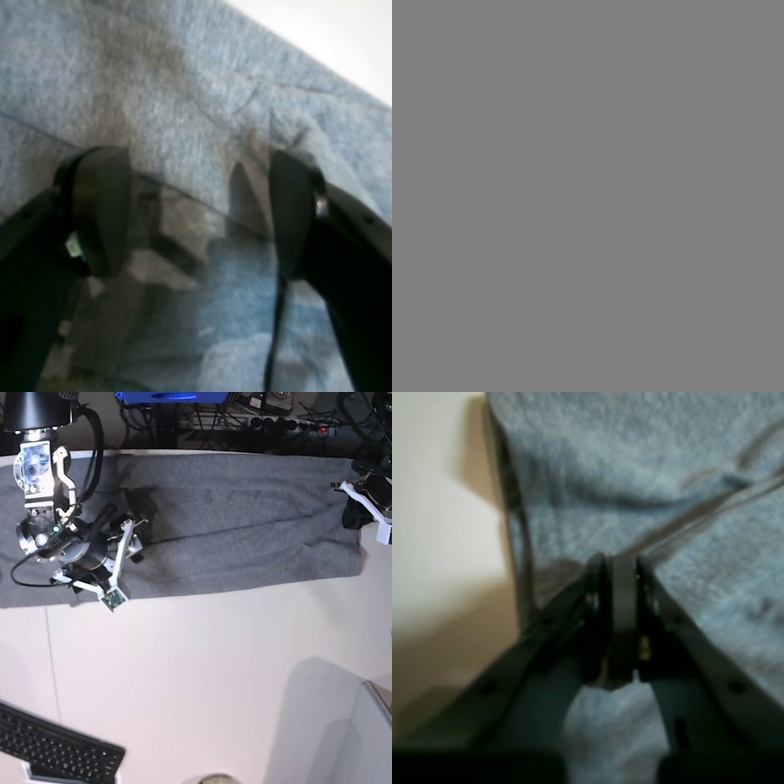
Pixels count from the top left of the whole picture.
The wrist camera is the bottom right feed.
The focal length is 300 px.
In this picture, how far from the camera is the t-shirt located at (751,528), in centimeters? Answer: Roughly 15.3 centimeters.
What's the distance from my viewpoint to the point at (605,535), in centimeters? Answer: Roughly 15.2 centimeters.
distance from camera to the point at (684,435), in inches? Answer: Roughly 6.1 inches.
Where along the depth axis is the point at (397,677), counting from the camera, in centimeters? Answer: Roughly 14.8 centimeters.
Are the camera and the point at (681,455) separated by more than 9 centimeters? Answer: Yes.
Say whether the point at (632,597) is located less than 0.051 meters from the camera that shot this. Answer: No.
